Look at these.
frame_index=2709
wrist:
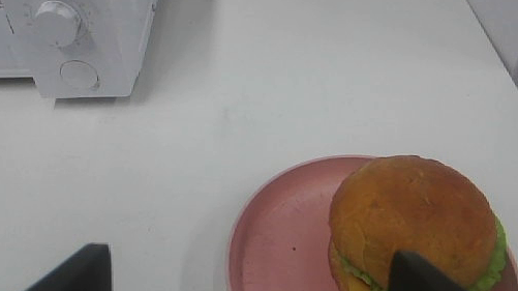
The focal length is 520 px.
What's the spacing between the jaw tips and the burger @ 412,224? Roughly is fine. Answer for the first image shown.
Estimated at 16 centimetres.
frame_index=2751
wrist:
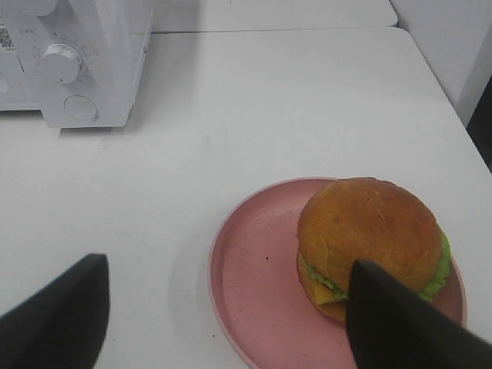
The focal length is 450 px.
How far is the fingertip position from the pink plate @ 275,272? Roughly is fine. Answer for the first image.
Something like 27 centimetres.
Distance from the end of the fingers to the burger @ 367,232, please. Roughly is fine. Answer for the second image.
16 centimetres in a straight line.
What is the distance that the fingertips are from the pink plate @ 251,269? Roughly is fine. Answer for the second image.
About 27 centimetres from the pink plate @ 251,269.
